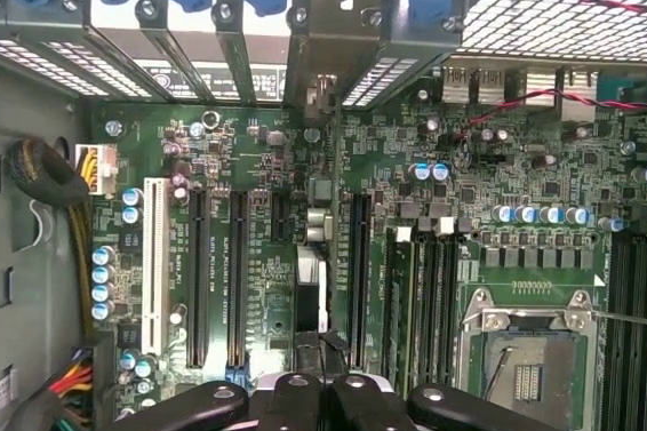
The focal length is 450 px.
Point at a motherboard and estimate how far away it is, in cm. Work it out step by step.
Position in the image: (439, 239)
Endpoints: (95, 232), (609, 260)
Apparent span = √((609 − 95)² + (260 − 232)²) = 515 px
Real span ≈ 27.3 cm
Distance = focal length × real span ÷ apparent span = 450 × 27.3 ÷ 515 = 23.9 cm
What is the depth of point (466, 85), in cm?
21.8
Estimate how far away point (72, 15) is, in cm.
11.9
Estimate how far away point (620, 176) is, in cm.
24.1
